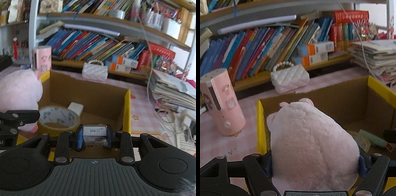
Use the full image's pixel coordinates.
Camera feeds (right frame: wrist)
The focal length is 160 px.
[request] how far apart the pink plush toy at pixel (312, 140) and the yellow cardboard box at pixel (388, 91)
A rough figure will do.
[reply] Somewhere around 23 centimetres.
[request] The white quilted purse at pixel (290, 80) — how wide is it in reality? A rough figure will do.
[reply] 13 centimetres
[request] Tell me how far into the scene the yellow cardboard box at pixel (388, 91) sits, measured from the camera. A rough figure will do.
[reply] Roughly 28 centimetres from the viewpoint.
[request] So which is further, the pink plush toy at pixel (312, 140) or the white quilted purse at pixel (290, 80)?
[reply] The white quilted purse is the more distant one.
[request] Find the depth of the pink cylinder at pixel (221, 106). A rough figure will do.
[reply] Roughly 34 centimetres.
